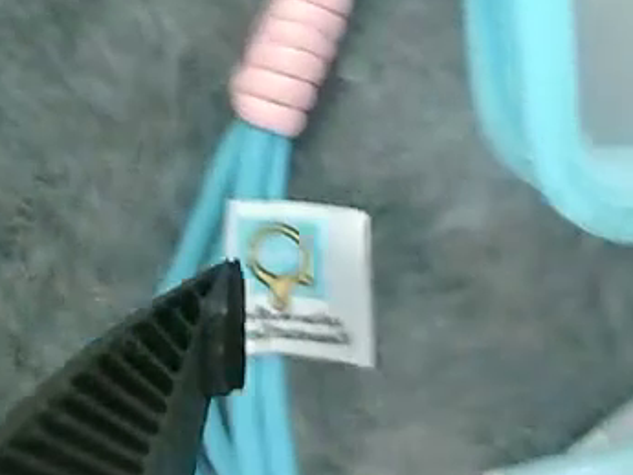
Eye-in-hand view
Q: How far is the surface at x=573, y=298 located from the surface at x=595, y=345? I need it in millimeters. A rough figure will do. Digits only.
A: 13
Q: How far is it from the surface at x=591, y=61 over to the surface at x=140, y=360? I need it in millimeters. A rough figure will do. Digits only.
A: 119
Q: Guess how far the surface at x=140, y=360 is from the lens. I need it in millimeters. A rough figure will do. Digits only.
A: 108
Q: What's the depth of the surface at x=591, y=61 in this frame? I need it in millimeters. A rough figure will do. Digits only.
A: 176
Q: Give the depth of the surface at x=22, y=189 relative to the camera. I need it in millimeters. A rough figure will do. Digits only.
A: 179
